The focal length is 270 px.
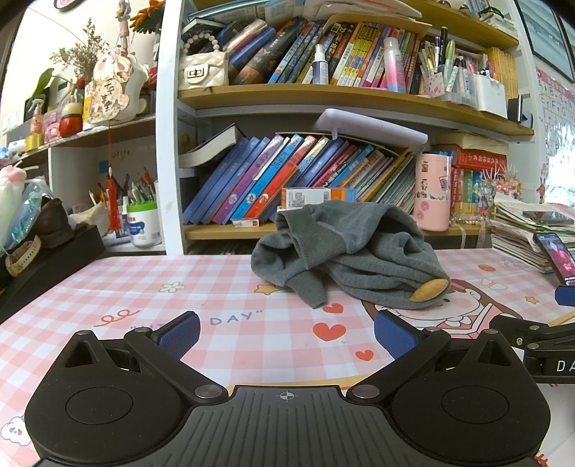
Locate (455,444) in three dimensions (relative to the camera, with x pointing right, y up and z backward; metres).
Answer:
(0.034, -0.040, -0.035)

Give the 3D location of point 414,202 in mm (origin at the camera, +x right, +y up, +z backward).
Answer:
(277, 100, -541)

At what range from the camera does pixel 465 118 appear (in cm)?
49.5

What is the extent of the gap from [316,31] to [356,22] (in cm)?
10.8

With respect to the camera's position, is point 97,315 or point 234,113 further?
point 234,113

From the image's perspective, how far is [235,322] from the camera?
28.1 centimetres

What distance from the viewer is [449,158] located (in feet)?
1.550

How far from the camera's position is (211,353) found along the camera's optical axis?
227 millimetres

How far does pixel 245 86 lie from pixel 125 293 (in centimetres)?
41.6

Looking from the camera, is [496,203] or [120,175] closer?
[496,203]

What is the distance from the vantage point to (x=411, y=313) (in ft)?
0.928

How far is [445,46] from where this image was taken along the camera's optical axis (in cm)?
38.6

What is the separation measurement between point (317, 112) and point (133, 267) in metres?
0.505

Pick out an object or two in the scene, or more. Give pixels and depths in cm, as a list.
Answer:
- grey sweater (354, 252): 31.3 cm

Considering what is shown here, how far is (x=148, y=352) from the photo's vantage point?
0.247ft

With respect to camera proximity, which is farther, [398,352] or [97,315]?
[97,315]

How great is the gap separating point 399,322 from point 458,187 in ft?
2.258

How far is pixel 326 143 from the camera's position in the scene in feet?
1.776
